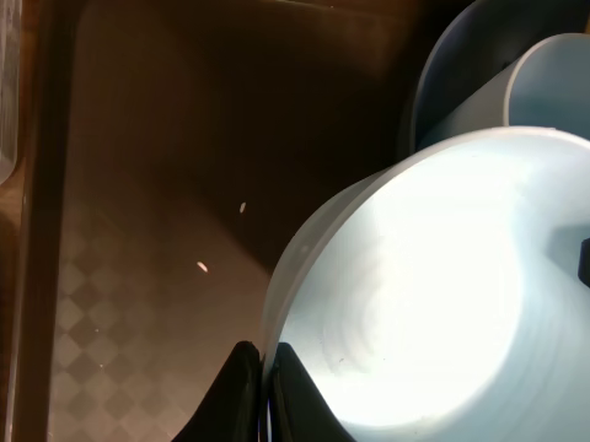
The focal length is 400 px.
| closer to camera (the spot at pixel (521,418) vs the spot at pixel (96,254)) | spot at pixel (521,418) |
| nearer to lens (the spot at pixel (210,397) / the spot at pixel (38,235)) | spot at pixel (210,397) |
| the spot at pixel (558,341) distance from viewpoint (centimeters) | 13.6 |
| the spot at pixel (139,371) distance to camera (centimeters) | 19.2 |
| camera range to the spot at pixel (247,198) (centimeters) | 21.5 |
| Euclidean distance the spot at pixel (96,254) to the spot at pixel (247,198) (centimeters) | 8.3 |
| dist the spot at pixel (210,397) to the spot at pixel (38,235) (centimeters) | 16.3 |
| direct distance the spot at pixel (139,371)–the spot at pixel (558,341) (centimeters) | 17.6 |
